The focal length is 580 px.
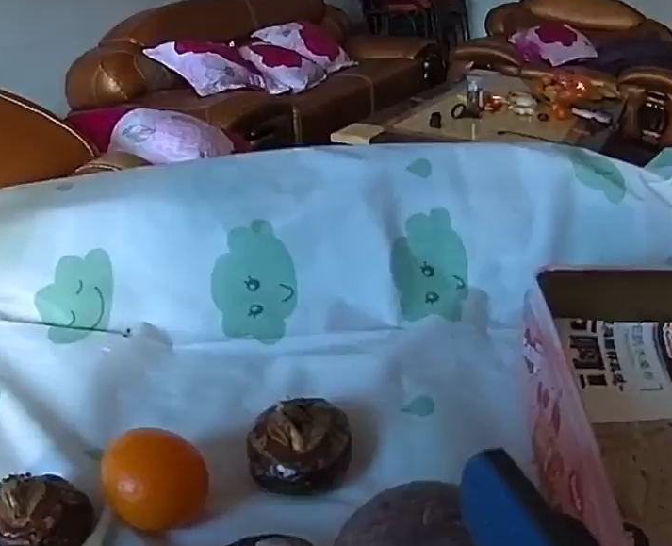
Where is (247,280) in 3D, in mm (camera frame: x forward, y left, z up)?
(295, 46, -4)

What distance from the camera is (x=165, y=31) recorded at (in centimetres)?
248.9

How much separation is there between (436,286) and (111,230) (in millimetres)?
176

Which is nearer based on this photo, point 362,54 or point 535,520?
point 535,520

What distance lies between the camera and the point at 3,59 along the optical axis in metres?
2.040

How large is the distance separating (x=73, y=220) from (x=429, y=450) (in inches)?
8.82

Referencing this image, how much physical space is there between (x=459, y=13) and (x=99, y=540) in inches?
174.54

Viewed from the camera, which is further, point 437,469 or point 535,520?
point 437,469

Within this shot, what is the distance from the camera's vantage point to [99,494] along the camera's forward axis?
0.187m

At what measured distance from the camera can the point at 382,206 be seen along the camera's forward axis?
0.301 meters

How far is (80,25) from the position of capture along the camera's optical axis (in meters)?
2.340

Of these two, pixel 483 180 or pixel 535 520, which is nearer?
pixel 535 520

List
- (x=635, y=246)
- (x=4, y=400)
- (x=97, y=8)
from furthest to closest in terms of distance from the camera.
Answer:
(x=97, y=8) > (x=635, y=246) > (x=4, y=400)

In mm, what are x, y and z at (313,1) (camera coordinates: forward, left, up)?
(3468, 85, 1760)

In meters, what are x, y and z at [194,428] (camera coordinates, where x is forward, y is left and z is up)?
(0.226, 0.057, -0.064)

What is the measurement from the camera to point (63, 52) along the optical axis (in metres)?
2.297

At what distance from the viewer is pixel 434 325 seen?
27.0 centimetres

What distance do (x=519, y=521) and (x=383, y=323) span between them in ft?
0.656

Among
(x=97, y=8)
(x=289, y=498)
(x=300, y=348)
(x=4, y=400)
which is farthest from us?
(x=97, y=8)

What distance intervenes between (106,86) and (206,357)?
2.315 meters

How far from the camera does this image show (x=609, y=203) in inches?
11.77

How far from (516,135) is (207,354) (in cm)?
159.6

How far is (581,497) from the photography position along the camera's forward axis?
15.2cm
